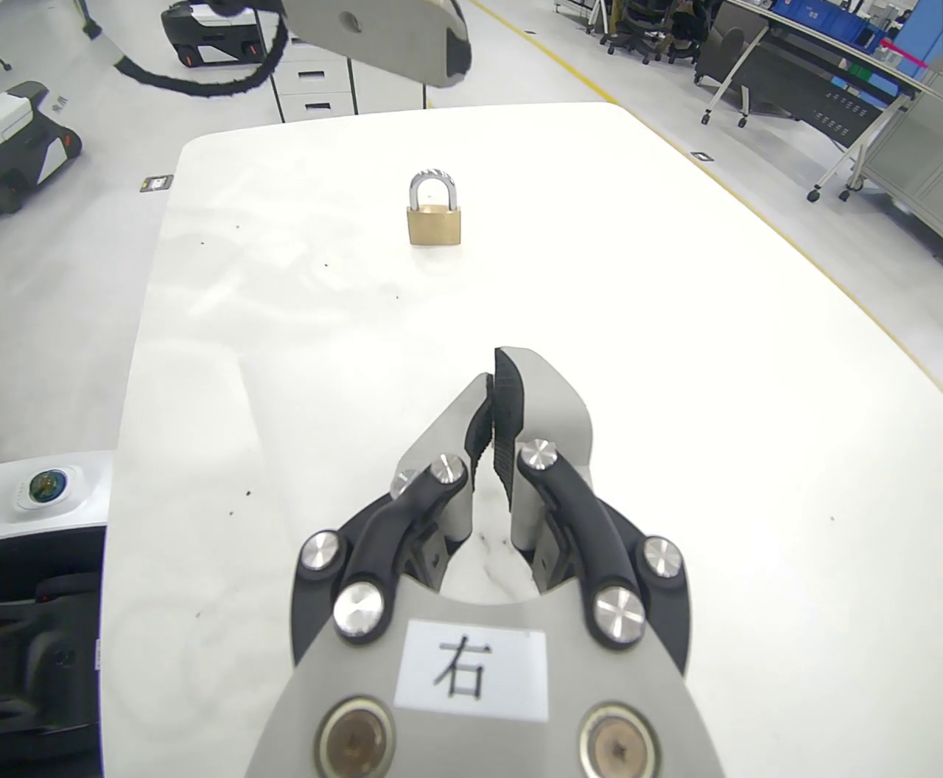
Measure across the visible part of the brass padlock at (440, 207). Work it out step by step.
Actual size ≈ 4.2 cm
Edges: (409, 207), (458, 207)
Apparent size = 458 - 409 = 49 px
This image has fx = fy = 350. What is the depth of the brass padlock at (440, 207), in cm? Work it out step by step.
Depth = focal length * actual size / apparent size = 350 * 4.2 / 49 = 30.0 cm
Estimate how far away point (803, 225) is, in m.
1.795
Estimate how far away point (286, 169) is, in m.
0.378
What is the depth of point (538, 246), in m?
0.320
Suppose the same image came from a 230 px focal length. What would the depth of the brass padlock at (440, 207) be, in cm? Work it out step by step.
Depth = focal length * actual size / apparent size = 230 * 4.2 / 49 = 19.7 cm
